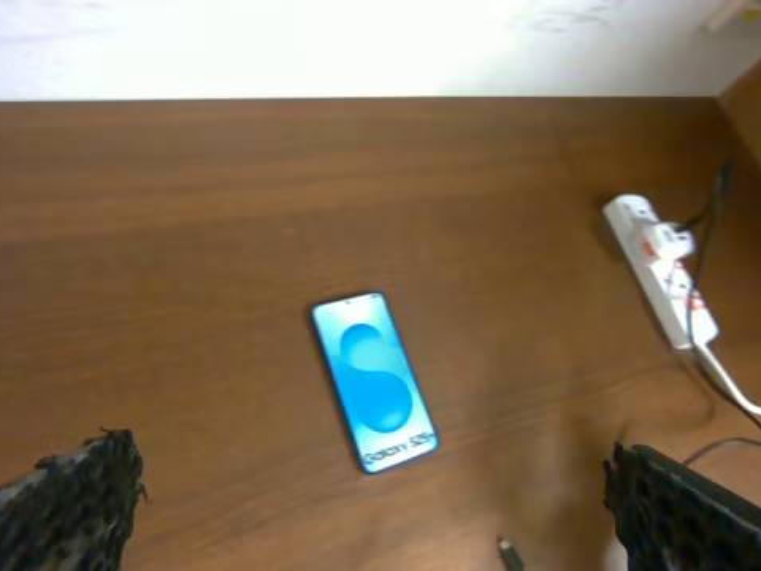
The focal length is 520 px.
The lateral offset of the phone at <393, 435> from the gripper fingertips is ten millimetres to the right.
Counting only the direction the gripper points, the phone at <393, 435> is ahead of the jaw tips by two hundred seventy-eight millimetres.
